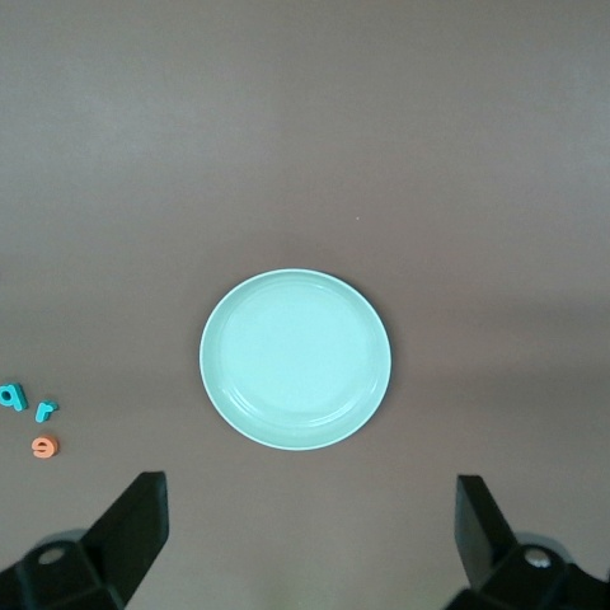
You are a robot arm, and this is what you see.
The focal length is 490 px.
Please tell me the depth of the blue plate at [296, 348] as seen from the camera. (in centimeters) Looking through the camera, the blue plate at [296, 348] is about 53.0 centimeters away.
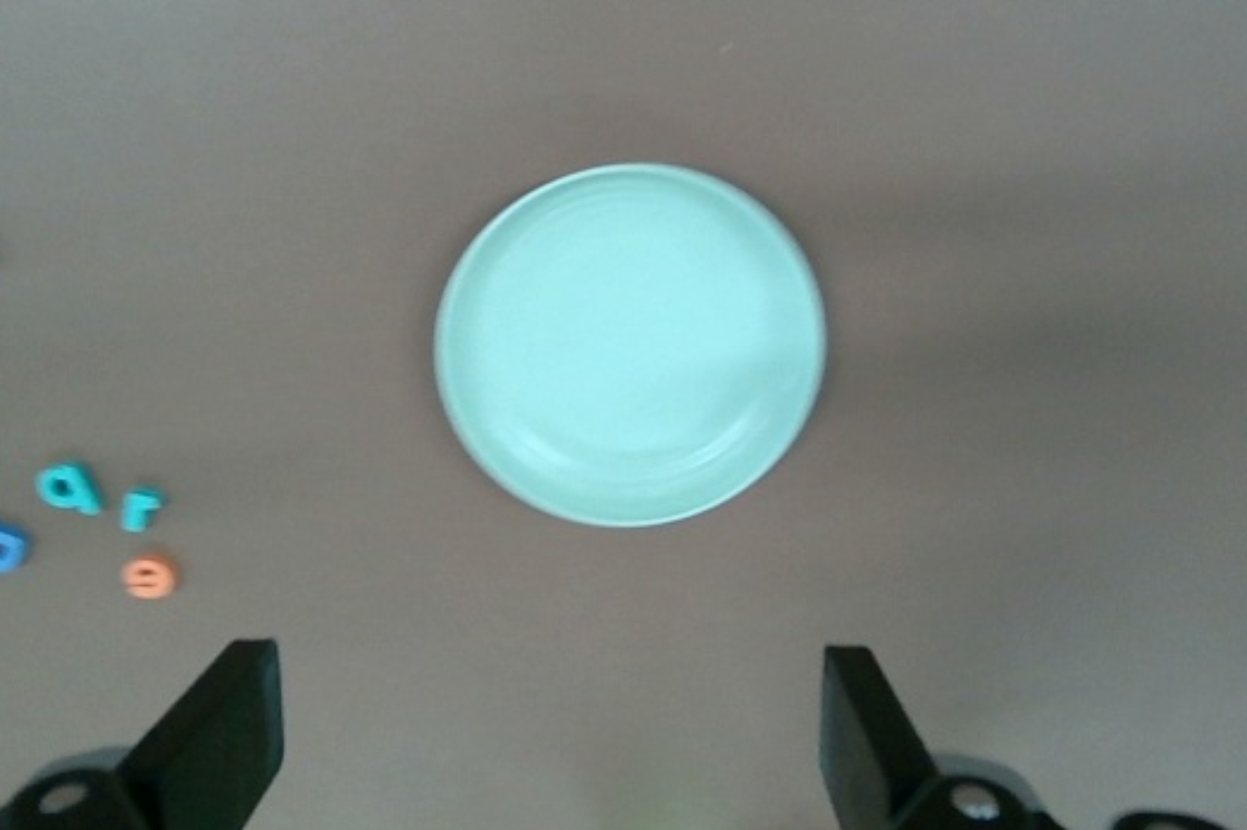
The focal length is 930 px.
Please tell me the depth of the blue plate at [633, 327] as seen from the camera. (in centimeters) Looking through the camera, the blue plate at [633, 327] is about 49.5 centimeters away.
